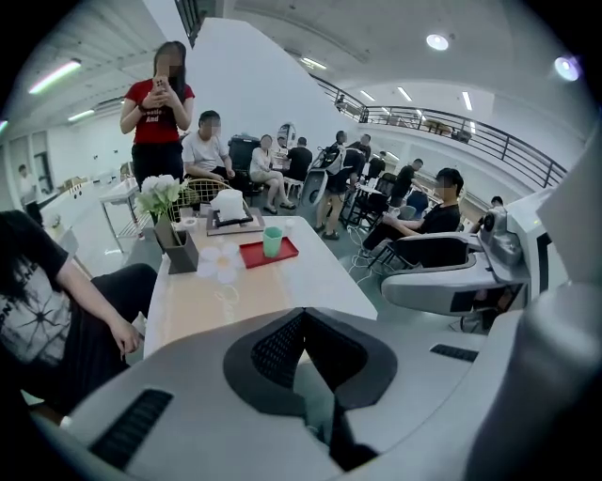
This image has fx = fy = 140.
Question: distance camera pixel (x=250, y=240)
A: 0.33 m B: 0.86 m C: 0.53 m D: 0.20 m
Answer: C

Question: Depth order question: does pixel (x=303, y=195) come after pixel (x=286, y=124) going away from the camera?
A: Yes B: No
Answer: B

Question: Depth to pixel (x=404, y=280), please.
A: 0.09 m B: 0.06 m
Answer: A

Question: I'd like the distance from the camera to pixel (x=375, y=219).
A: 2.47 m B: 4.06 m
Answer: A

Question: Roughly how far is pixel (x=305, y=145) from pixel (x=404, y=280) in the actual scene?
A: 1.14 m B: 1.86 m C: 4.94 m D: 3.03 m
Answer: D

Question: Not the pixel distance, the real one: how far is pixel (x=250, y=240) from pixel (x=375, y=219)?
A: 2.53 m B: 3.56 m
Answer: A

